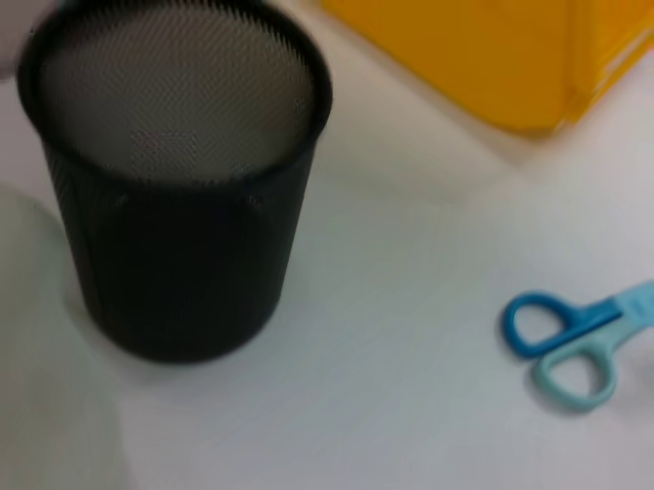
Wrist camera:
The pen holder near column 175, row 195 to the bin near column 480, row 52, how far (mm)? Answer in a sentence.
distance from the pen holder near column 175, row 195 to the bin near column 480, row 52 is roughly 205 millimetres
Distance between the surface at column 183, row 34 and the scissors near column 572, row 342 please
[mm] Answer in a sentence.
Going straight from the surface at column 183, row 34 to the scissors near column 572, row 342 covers 196 millimetres.
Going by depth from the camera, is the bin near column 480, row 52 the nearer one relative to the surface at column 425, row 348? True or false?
False
